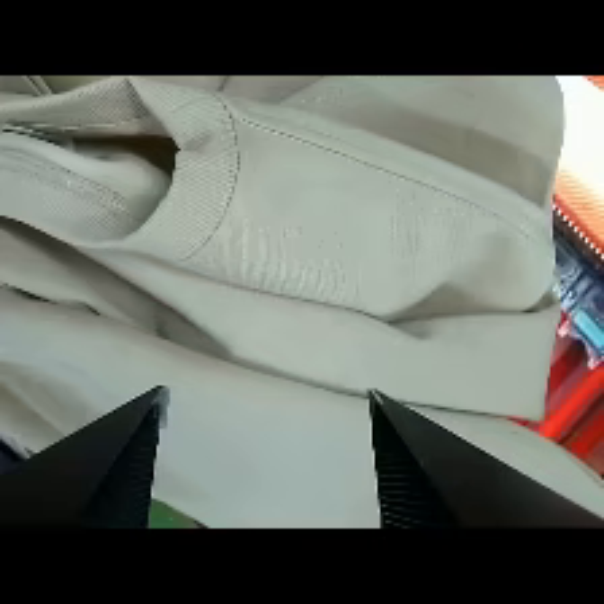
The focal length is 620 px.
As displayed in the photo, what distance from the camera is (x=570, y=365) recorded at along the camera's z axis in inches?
12.65

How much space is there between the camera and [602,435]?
32.2cm

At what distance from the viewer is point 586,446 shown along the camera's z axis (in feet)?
1.063

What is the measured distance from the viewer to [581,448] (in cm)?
32.4

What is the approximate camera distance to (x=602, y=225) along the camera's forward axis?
0.311m

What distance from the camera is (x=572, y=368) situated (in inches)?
12.64
